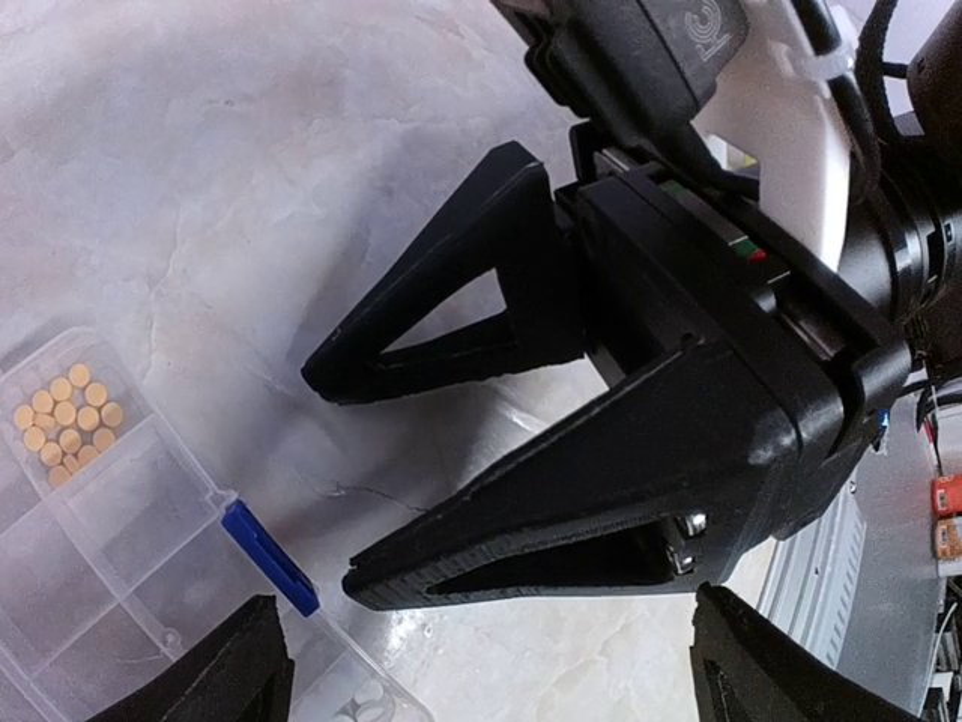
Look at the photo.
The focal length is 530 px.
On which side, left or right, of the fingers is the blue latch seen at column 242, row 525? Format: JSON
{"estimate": "left"}
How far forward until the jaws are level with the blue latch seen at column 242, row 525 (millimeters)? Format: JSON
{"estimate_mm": 9}
